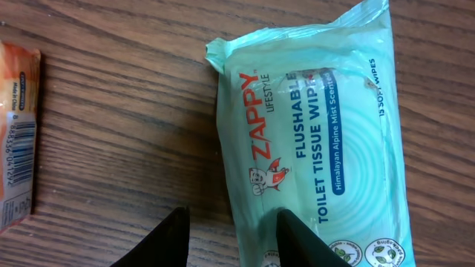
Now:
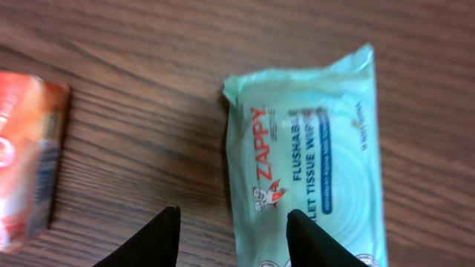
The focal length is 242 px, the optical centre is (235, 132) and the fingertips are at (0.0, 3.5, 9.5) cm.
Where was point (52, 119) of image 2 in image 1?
[18, 87]
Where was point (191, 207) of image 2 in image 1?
[189, 185]
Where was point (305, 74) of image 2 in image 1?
[306, 30]
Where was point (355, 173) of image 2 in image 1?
[371, 144]
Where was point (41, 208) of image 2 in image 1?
[18, 191]
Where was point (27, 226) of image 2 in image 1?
[0, 211]
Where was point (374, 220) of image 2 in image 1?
[396, 198]
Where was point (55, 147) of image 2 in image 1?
[29, 121]
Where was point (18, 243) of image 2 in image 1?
out of view
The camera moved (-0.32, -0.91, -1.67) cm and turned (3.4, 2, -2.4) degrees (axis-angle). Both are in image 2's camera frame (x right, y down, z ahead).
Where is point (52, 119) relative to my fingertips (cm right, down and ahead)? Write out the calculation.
Match in image 1: (18, 87)
Lens distortion: small
With the camera's turn undone = (18, 87) rotated by (-3.4, -2, 2.4) degrees = (7, 91)
Disparity in x = 7 - 52 = -45 px
Pixels from centre = 7 - 235 = -228 px
Depth = (focal length · move right - pixels from centre · move ahead) / disparity = (242 · (-0.32) - (-228) · (-1.67)) / (-45) = (-77.44 - 380.76) / (-45) = -458.2 / (-45) = 10.2 cm
Right of the camera = (x - centre x) · depth / focal length = (52 - 235) · 10.2 / 242 = -7.7 cm
Down from the camera = (y - centre y) · depth / focal length = (119 - 132) · 10.2 / 242 = -0.5 cm
From the fingertips = (right, down, depth) - fingertips = (-7.7, -0.5, 10.2) - (0.0, 3.5, 9.5) = (-7.7, -4.0, 0.7) cm
Between the fingers? no
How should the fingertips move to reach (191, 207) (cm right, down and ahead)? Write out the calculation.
Match in image 1: (189, 185)
Lens distortion: small
With the camera's turn undone = (189, 185) rotated by (-3.4, -2, 2.4) degrees = (177, 199)
Disparity in x = 177 - 191 = -14 px
Pixels from centre = 177 - 235 = -58 px
Depth = (focal length · move right - pixels from centre · move ahead) / disparity = (242 · (-0.32) - (-58) · (-1.67)) / (-14) = (-77.44 - 96.86) / (-14) = -174.3 / (-14) = 12.5 cm
Right of the camera = (x - centre x) · depth / focal length = (191 - 235) · 12.5 / 242 = -2.3 cm
Down from the camera = (y - centre y) · depth / focal length = (207 - 132) · 12.5 / 242 = 3.9 cm
From the fingertips = (right, down, depth) - fingertips = (-2.3, 3.9, 12.5) - (0.0, 3.5, 9.5) = (-2.3, 0.4, 3.0) cm
Between the fingers? no
